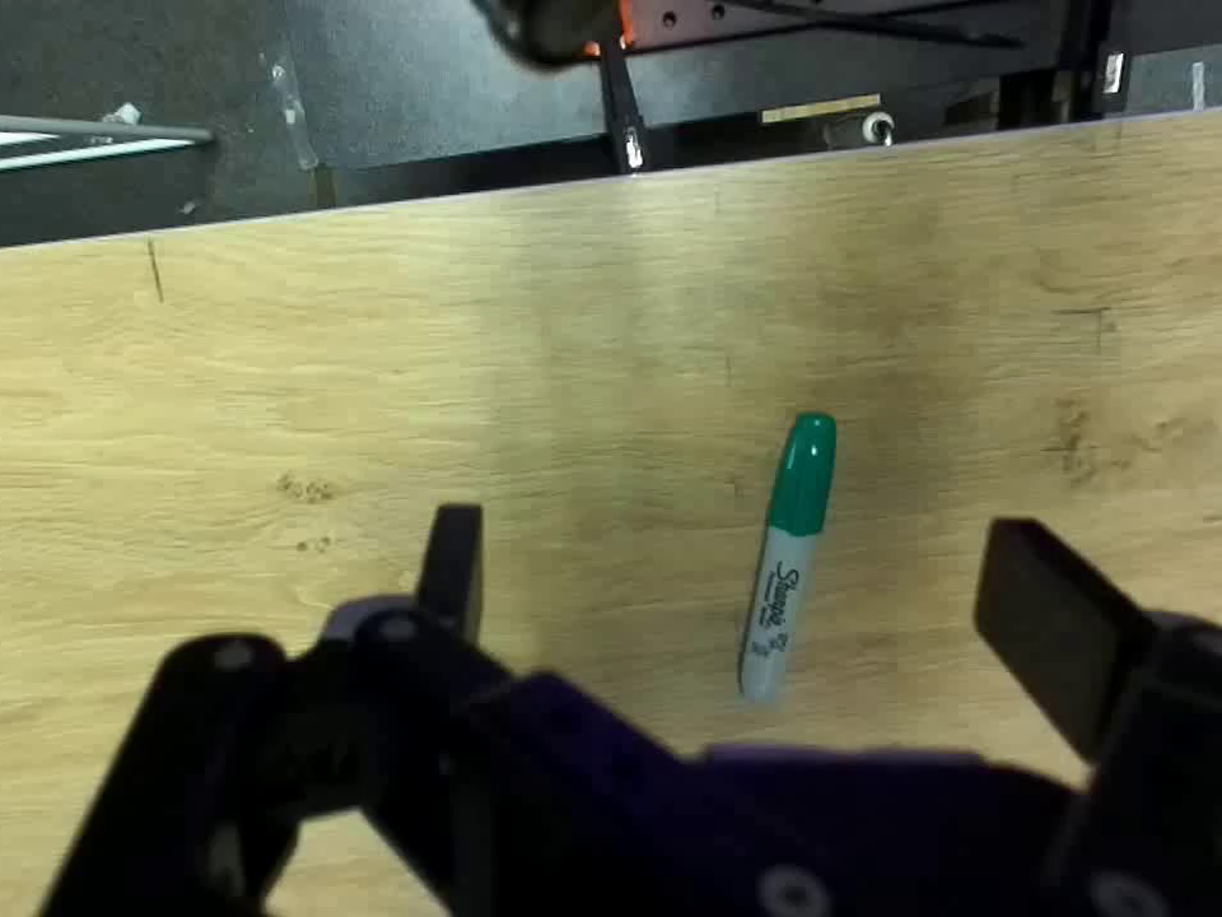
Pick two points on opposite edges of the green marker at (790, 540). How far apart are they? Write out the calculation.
Real span ≈ 13.8 cm
Opposite edges: (759, 700), (816, 412)
Apparent span = √((816 − 759)² + (700 − 412)²) = 294 px
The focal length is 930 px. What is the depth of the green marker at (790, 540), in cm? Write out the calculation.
Depth = focal length × real span ÷ apparent span = 930 × 13.8 ÷ 294 = 43.7 cm
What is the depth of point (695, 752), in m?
0.458
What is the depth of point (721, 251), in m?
0.386
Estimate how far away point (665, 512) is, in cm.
42.2
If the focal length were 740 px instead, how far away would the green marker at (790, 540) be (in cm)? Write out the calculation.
Depth = focal length × real span ÷ apparent span = 740 × 13.8 ÷ 294 = 34.7 cm
